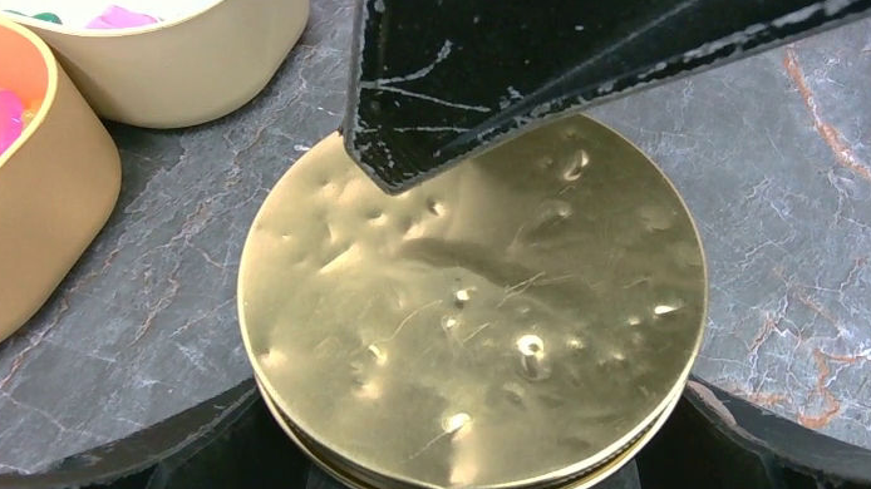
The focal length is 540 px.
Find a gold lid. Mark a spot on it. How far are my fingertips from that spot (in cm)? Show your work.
Where the fingertips would meet: pixel (474, 358), depth ≈ 14.9 cm
Gold lid: pixel (471, 310), depth ≈ 9.0 cm
Ahead = object depth - fingertip depth = 9.0 - 14.9 = -5.9 cm
Right of the fingertips ≈ 0.0 cm
Down from the fingertips ≈ -1.5 cm
Distance = sqrt(ahead^2 + right^2 + down^2) = sqrt((-5.9)^2 + 0.0^2 + (-1.5)^2) = 6.1 cm
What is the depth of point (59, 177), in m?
0.143
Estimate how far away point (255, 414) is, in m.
0.101
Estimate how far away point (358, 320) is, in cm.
8.9
